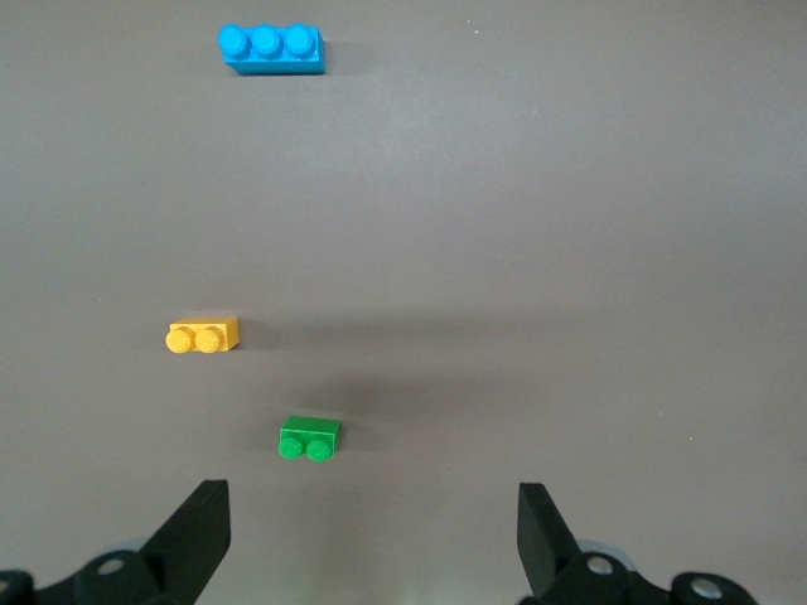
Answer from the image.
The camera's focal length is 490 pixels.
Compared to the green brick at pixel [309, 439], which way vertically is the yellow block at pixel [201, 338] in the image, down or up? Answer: Up.
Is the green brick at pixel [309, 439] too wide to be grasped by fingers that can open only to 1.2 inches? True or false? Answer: True.
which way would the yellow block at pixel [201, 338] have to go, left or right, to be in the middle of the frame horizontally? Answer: Right.
